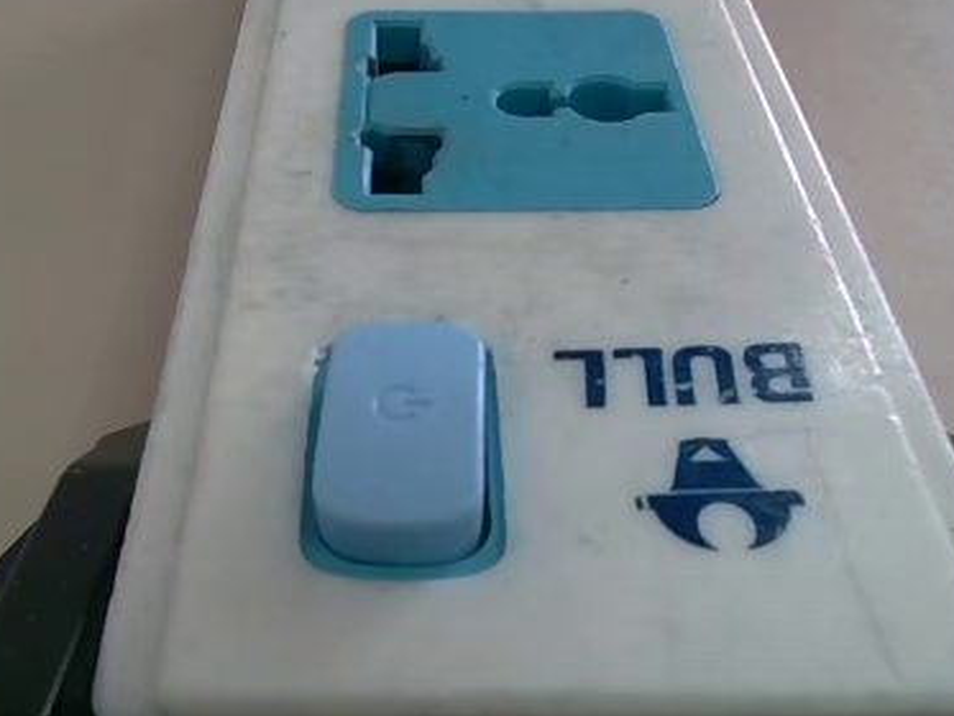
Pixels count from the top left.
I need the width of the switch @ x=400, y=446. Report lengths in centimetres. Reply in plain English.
The physical width of the switch @ x=400, y=446 comes out to 1.1 cm.
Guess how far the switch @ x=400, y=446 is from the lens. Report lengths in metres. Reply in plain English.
Along the camera's viewing axis, the switch @ x=400, y=446 is 0.065 m out.
